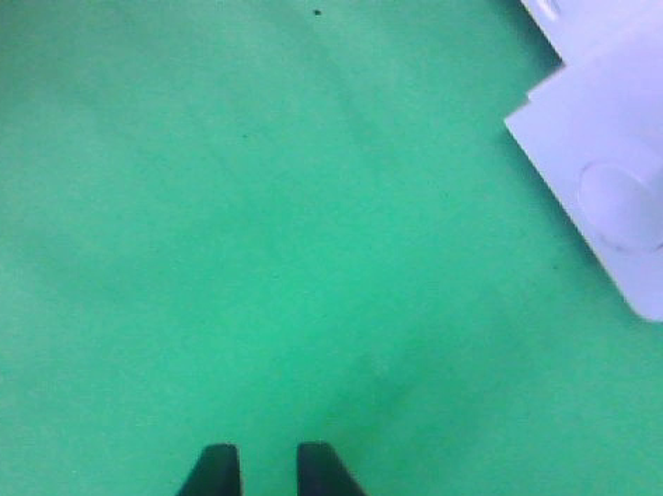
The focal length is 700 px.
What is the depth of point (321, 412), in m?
0.260
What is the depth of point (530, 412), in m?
0.276
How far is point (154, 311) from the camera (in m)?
0.250
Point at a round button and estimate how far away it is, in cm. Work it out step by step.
Location: (621, 209)
Opposite edges: (583, 171), (658, 247)
Size in the image = sqrt((658 - 583)**2 + (247 - 171)**2) = 107 px
Real size ~ 3.3 cm
Depth = focal length * real size / size in the image = 700 * 3.3 / 107 = 21.6 cm
